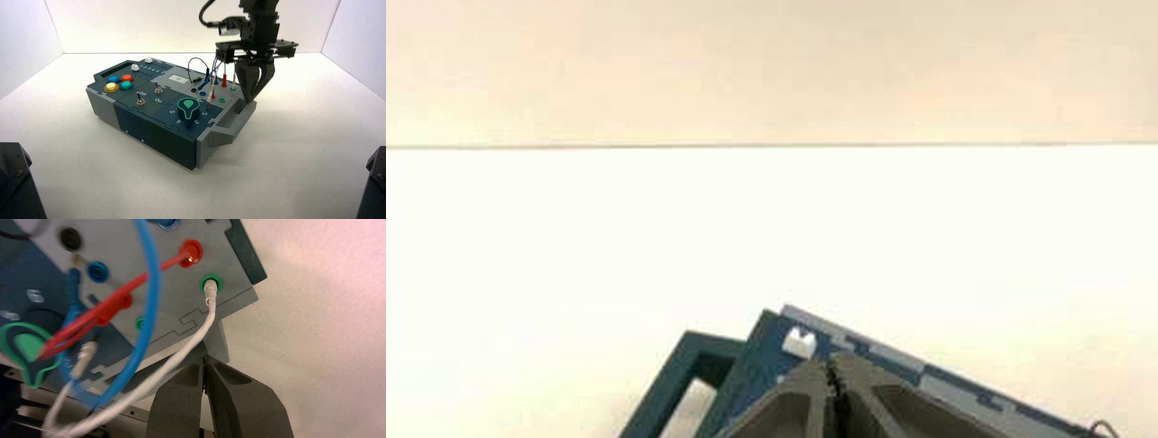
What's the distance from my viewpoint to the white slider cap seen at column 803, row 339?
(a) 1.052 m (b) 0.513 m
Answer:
b
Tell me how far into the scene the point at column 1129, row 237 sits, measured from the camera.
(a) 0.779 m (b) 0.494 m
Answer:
a
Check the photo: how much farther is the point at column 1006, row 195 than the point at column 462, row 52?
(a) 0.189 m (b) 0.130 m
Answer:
b
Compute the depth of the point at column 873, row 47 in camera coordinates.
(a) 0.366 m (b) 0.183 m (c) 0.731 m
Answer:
c
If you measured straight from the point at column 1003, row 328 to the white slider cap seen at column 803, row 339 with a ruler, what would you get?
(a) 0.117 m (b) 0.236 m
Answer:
b
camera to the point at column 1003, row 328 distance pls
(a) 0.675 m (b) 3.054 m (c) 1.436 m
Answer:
a
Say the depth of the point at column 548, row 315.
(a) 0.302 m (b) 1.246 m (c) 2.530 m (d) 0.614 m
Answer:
d
